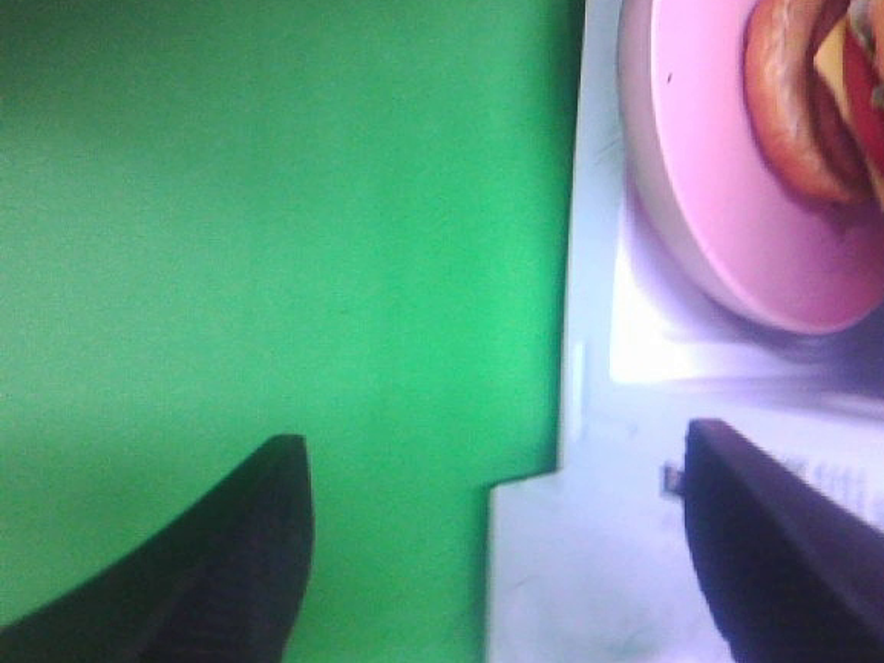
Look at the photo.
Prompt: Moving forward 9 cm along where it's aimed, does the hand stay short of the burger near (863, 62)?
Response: yes

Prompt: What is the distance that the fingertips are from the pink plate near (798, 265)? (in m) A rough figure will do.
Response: 0.24 m

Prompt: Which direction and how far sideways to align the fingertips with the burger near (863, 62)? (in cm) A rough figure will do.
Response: right: 15 cm

